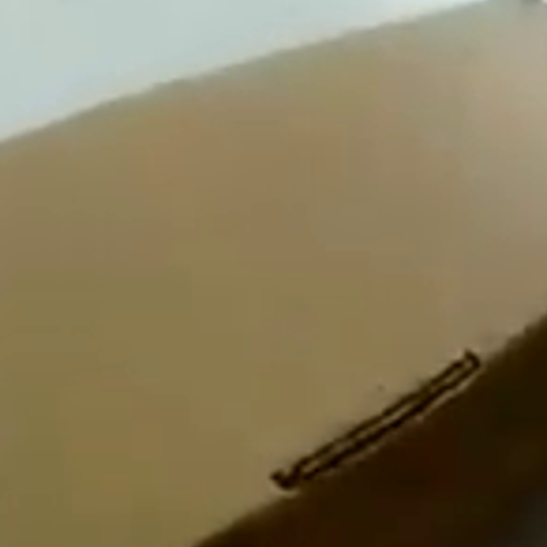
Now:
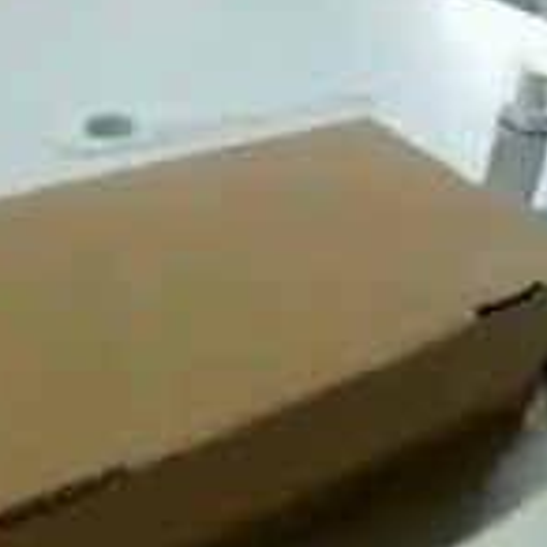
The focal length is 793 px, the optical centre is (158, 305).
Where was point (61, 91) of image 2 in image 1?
out of view
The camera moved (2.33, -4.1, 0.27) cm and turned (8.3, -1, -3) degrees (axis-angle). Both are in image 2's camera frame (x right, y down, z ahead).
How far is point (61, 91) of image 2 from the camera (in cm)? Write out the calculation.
Match in image 1: out of view, so can't triangulate
Depth: about 65.8 cm
